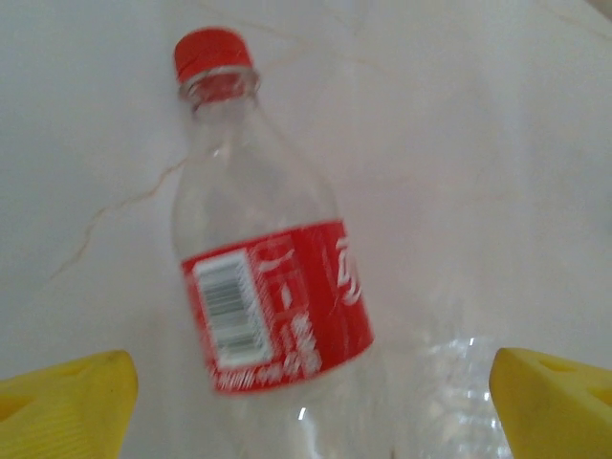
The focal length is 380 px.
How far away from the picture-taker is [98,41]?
170mm

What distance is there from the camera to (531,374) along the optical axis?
0.255 ft

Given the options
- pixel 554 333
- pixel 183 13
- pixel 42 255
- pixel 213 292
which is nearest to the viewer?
pixel 213 292

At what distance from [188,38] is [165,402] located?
144 mm

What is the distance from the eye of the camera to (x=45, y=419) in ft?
0.21

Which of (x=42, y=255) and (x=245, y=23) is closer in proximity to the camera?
(x=42, y=255)

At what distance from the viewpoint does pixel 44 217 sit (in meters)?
0.15

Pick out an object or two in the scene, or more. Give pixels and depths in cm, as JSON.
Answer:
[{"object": "red-capped bottle", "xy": [263, 288], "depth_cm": 11.2}]

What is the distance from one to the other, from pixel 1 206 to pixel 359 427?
0.594 ft

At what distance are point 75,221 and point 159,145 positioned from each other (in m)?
0.05

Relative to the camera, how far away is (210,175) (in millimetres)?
168

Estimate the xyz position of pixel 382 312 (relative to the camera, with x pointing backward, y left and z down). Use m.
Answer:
(-0.184, -0.037, 0.041)

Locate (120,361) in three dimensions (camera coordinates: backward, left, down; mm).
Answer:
(-88, 44, 31)

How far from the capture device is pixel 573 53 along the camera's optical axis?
24.1 cm

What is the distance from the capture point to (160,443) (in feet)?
0.50

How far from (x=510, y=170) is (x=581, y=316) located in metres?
0.09

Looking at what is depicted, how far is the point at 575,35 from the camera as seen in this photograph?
0.24 meters

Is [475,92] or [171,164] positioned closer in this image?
[171,164]
